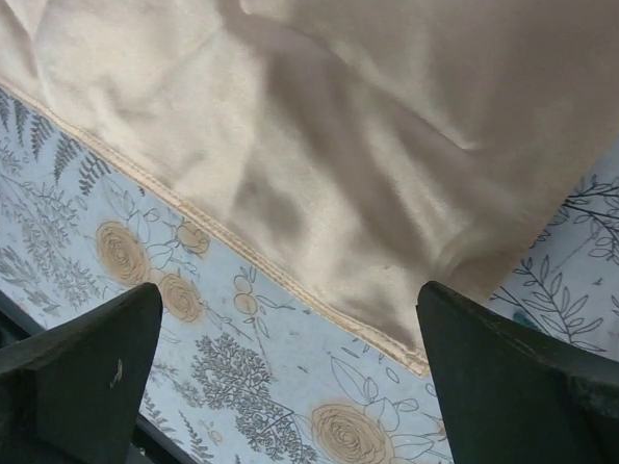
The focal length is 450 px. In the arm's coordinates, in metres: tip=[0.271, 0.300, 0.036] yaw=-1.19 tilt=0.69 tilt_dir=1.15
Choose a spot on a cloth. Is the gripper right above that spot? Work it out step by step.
Cloth: at (368, 125)
Going straight down, the gripper lands at: (324, 261)
Offset right in the picture ≈ 0.014 m
Offset up in the picture ≈ 0.051 m
Picture right, in the arm's axes = (cos(yaw), sin(yaw)) = (cos(-1.19), sin(-1.19)) = (0.372, -0.928)
Picture up, in the arm's axes = (-sin(yaw), cos(yaw)) = (0.928, 0.372)
Move = offset right · picture right + offset up · picture up = 0.014 · (0.372, -0.928) + 0.051 · (0.928, 0.372) = (0.053, 0.006) m
Goal = tip + move = (0.271, 0.300) + (0.053, 0.006) = (0.324, 0.306) m
Distance to move = √(0.053² + 0.006²) = 0.053 m
Lined up (within 0.02 m)? 0.053 ≥ 0.02, so no
